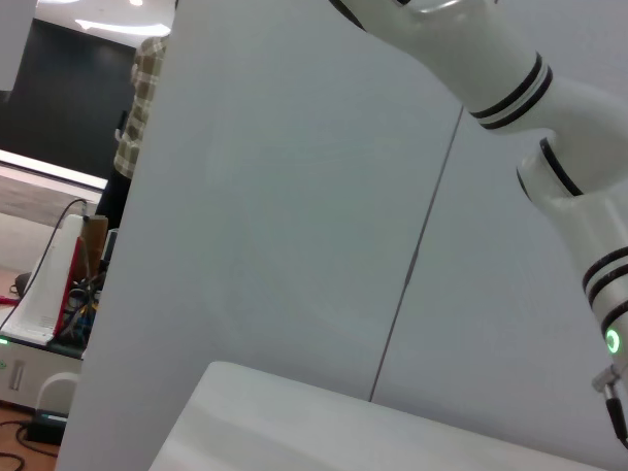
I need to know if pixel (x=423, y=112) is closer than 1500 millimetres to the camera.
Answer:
Yes.
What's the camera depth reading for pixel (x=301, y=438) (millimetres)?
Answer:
Approx. 630 millimetres.
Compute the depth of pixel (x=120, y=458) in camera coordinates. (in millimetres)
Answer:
Approx. 823 millimetres.
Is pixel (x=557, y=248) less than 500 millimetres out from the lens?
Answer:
No.
